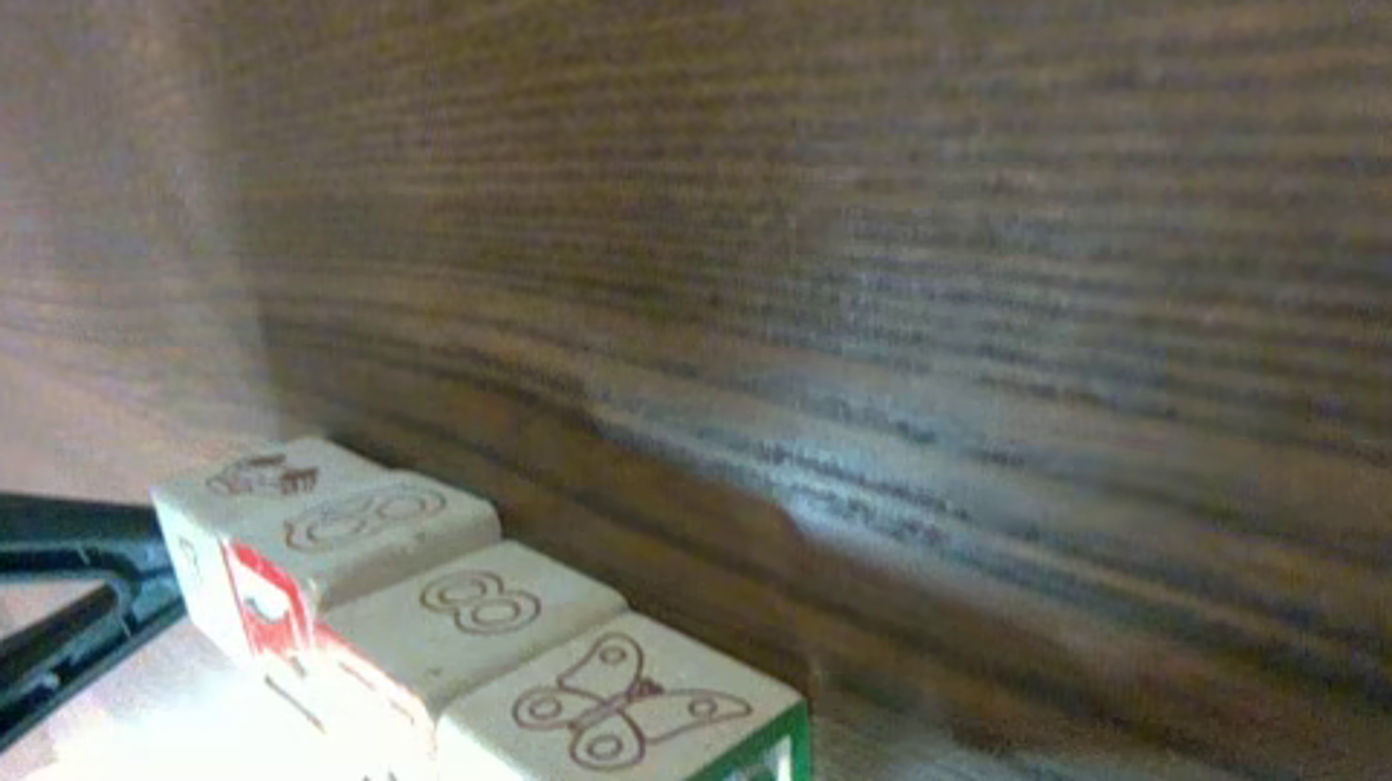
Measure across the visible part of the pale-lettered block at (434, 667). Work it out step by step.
True size ~ 3.6 cm
Endpoints: (362, 770), (520, 545)
Apparent size = sqrt((520 - 362)**2 + (770 - 545)**2) = 275 px
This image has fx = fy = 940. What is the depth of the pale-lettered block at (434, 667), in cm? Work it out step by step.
Depth = focal length * true size / apparent size = 940 * 3.6 / 275 = 12.3 cm
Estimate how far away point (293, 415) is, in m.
0.188
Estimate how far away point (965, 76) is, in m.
0.074
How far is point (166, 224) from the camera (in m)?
0.205
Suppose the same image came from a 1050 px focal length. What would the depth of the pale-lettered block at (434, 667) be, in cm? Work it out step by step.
Depth = focal length * true size / apparent size = 1050 * 3.6 / 275 = 13.7 cm
